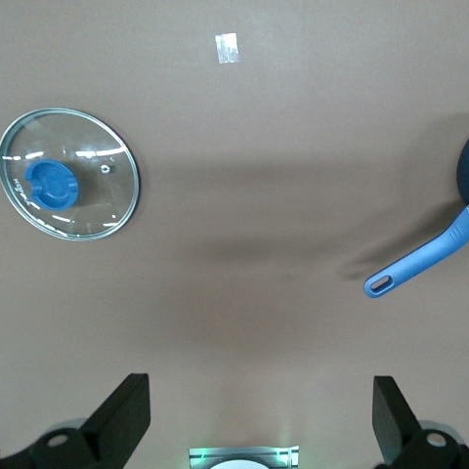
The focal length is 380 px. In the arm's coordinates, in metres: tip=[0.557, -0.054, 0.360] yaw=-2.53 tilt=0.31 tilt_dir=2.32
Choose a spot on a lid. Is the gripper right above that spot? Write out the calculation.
Lid: pixel (67, 170)
Spot straight below the gripper: (266, 180)
Offset right in the image ≈ -0.227 m
Offset up in the image ≈ 0.032 m
Image right, in the arm's axes = (cos(yaw), sin(yaw)) = (cos(-2.53), sin(-2.53)) = (-0.819, -0.574)
Image up, in the arm's axes = (-sin(yaw), cos(yaw)) = (0.574, -0.819)
Move = offset right * image right + offset up * image up = -0.227 * (-0.819, -0.574) + 0.032 * (0.574, -0.819) = (0.204, 0.104) m
Goal = tip + move = (0.557, -0.054) + (0.204, 0.104) = (0.761, 0.050) m
Length of the move = sqrt(0.204^2 + 0.104^2) = 0.229 m
Lined up (within 0.02 m)? 0.229 >= 0.02, so no
